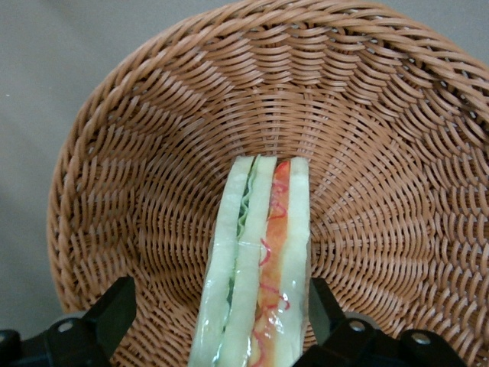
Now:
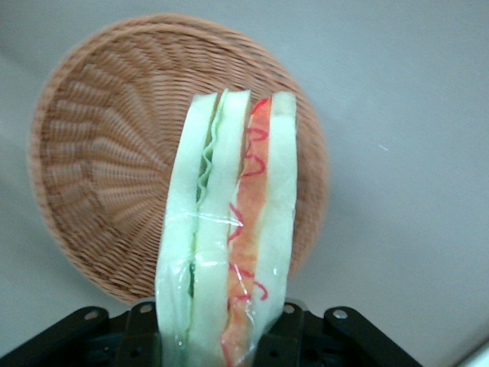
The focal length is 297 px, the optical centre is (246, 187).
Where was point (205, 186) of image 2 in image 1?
moved
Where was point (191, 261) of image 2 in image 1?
moved
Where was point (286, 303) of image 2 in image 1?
on the gripper
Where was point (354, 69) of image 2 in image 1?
out of view
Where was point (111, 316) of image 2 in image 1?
out of view
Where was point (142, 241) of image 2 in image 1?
[187, 316]
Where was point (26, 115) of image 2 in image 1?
[56, 97]
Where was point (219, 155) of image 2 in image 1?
moved
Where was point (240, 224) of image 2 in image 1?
moved
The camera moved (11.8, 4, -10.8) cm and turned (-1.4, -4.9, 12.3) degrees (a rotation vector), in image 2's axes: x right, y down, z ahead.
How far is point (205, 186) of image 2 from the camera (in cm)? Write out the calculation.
Match in image 1: it moved, so can't triangulate
Estimated depth ~ 9.8 cm
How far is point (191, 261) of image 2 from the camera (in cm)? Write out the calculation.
Match in image 1: it moved, so can't triangulate
Estimated depth ~ 9.1 cm
